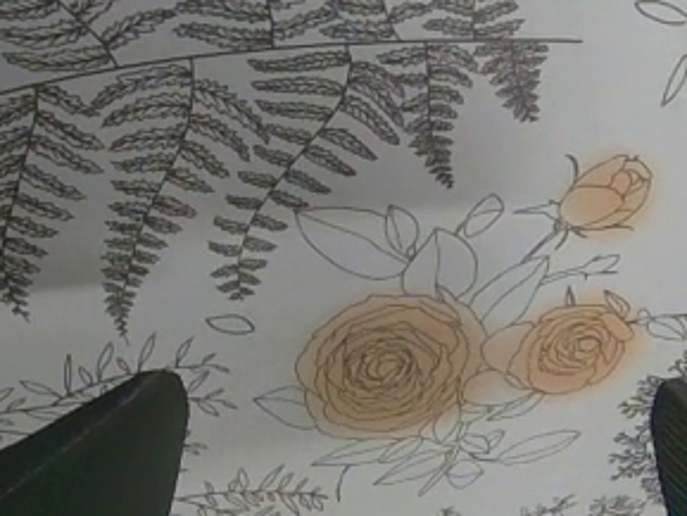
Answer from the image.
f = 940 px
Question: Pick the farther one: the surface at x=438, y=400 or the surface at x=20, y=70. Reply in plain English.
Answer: The surface at x=438, y=400 is the farther one.

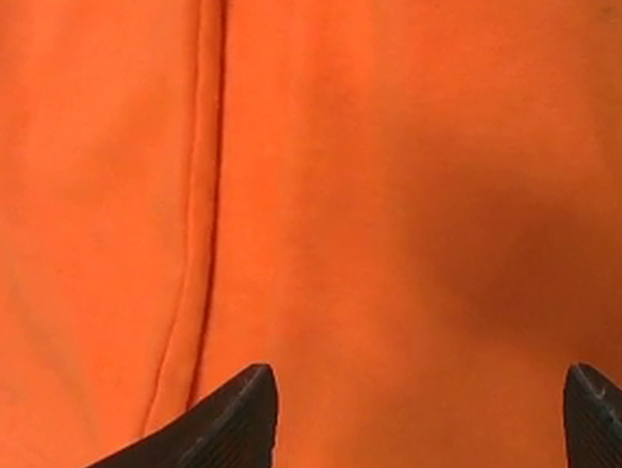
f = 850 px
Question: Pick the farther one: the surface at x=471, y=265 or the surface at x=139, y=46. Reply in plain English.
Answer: The surface at x=139, y=46 is the farther one.

